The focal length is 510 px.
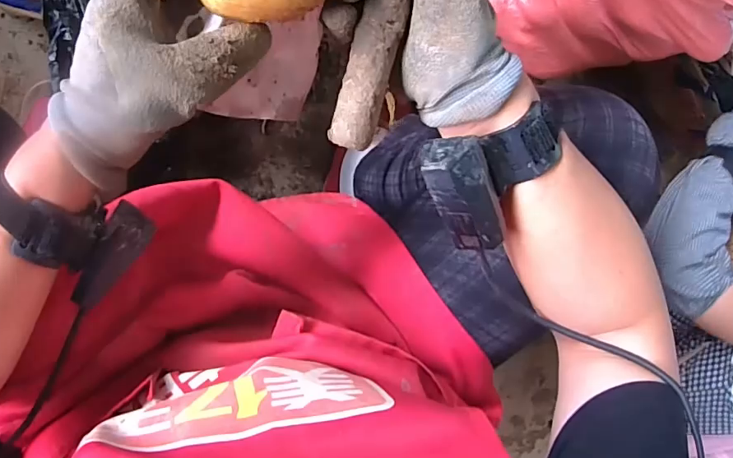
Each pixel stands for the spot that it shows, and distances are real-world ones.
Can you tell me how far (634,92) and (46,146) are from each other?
39.52 inches

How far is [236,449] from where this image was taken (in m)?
0.237

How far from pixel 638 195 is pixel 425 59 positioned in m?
0.208

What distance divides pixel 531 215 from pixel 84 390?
1.136ft

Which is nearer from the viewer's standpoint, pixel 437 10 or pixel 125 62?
pixel 125 62

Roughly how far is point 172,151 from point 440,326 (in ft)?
1.427

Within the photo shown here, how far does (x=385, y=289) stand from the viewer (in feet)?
1.402

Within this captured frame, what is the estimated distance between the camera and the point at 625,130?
34.5cm

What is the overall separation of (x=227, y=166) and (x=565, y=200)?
1.752ft

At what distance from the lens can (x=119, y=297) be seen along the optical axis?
385mm

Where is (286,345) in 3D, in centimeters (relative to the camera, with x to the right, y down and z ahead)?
(-5.5, 8.3, 35.0)

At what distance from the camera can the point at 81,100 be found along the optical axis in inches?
8.72

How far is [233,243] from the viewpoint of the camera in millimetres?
423

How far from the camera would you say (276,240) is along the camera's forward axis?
0.432 metres

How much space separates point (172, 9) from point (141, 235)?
0.137 m

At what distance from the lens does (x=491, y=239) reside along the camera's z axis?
11.51 inches

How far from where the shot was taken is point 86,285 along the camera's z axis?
0.280 meters

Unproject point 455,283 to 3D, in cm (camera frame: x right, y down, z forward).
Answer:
(7.4, 4.5, 41.2)

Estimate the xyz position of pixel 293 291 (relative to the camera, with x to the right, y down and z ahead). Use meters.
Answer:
(-0.060, 0.053, 0.418)
